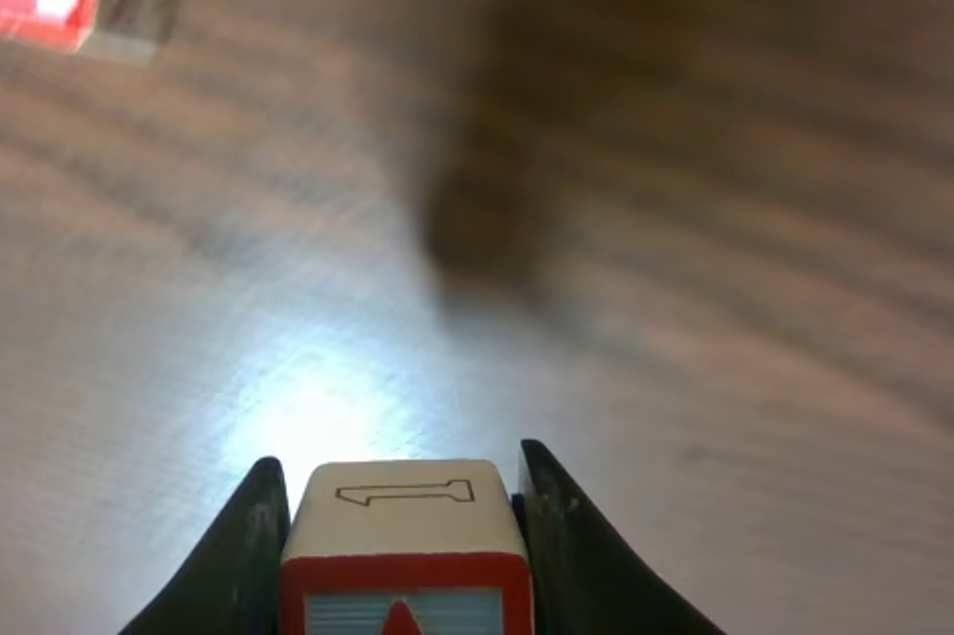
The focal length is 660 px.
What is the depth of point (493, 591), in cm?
7.5
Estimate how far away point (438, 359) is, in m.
0.155
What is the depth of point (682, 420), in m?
0.151
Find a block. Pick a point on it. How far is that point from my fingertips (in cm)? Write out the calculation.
Where the fingertips would meet: at (381, 509), depth ≈ 9.5 cm
Block: at (404, 557), depth ≈ 7.6 cm
Ahead = object depth − fingertip depth = 7.6 − 9.5 = -1.9 cm
Right of the fingertips ≈ 0.3 cm
Down from the fingertips ≈ -0.1 cm
Straight-line distance = √(ahead² + right² + down²) = √((-1.9)² + 0.3² + (-0.1)²) = 1.9 cm
